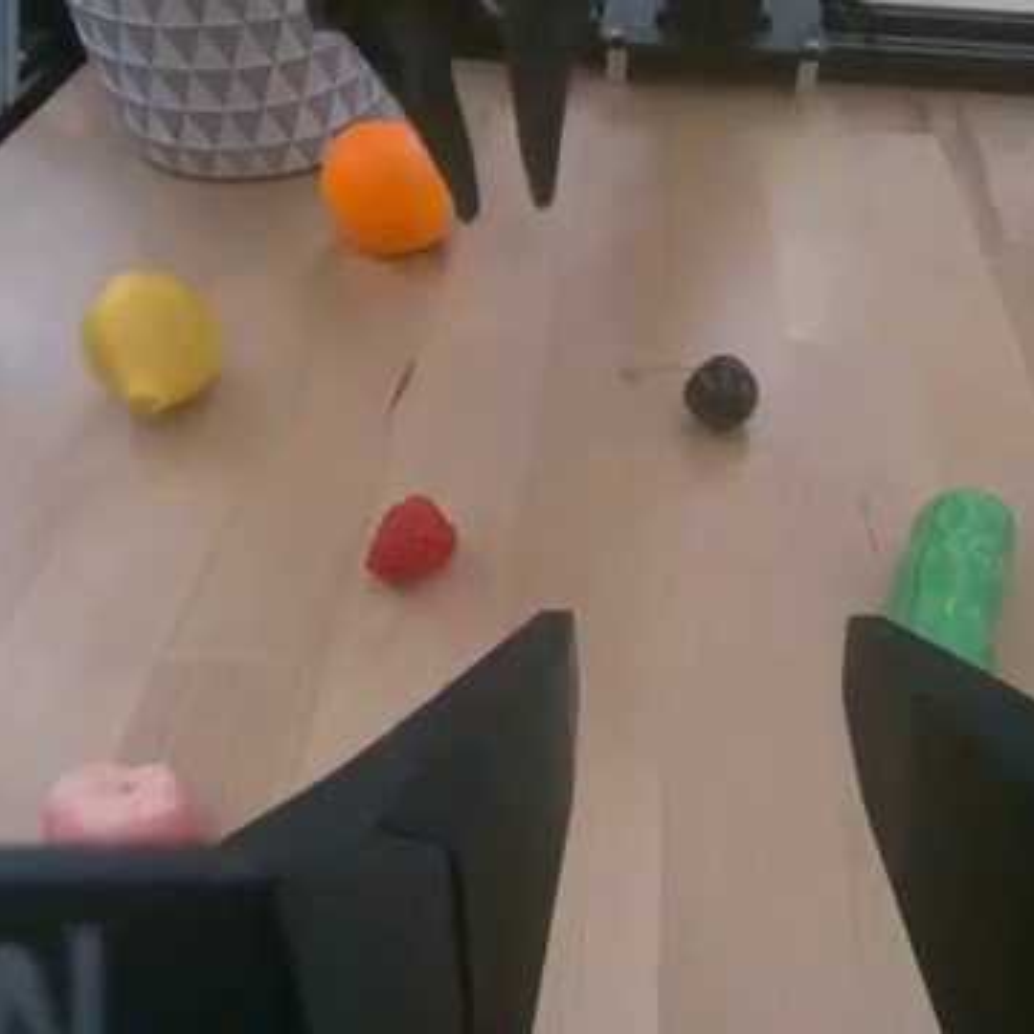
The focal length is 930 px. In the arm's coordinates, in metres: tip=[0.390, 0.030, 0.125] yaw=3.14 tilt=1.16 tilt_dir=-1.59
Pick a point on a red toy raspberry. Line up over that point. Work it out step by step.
Red toy raspberry: at (415, 535)
Spot straight below the gripper: below the image
Error right in the image ≈ -0.071 m
Error up in the image ≈ 0.127 m
Image right, in the arm's axes = (cos(yaw), sin(yaw)) = (cos(3.14), sin(3.14)) = (-1.000, 0.002)
Image up, in the arm's axes = (-sin(yaw), cos(yaw)) = (-0.002, -1.000)
Move = error right × image right + error up × image up = -0.071 × (-1.000, 0.002) + 0.127 × (-0.002, -1.000) = (0.071, -0.127) m
New position = tip + move = (0.390, 0.030) + (0.071, -0.127) = (0.461, -0.097) m
Distance to move = √(0.071² + (-0.127)²) = 0.145 m
Lined up to begin with (within 0.02 m)? 0.145 ≥ 0.02, so no
